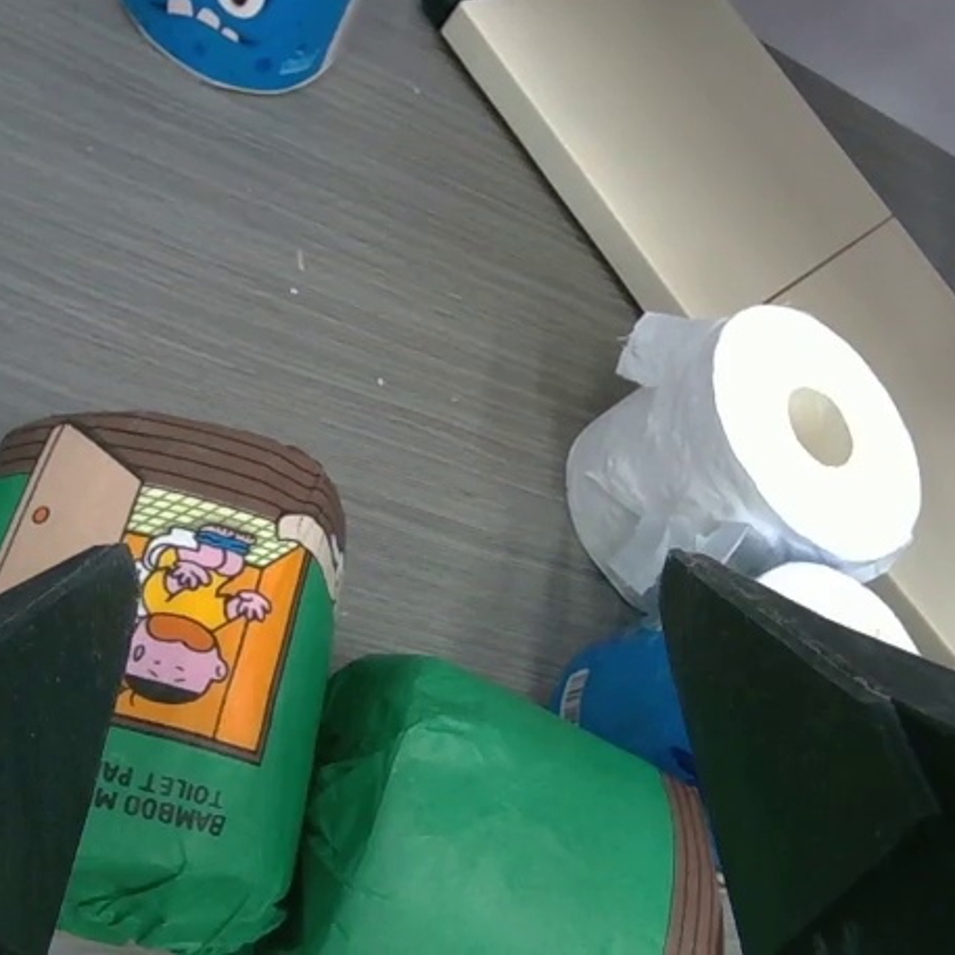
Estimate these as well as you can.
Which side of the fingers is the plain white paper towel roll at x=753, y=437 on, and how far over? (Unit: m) 0.133m to the right to line up with the plain white paper towel roll at x=753, y=437.
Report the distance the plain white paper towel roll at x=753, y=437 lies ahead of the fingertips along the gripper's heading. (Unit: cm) About 14.2cm.
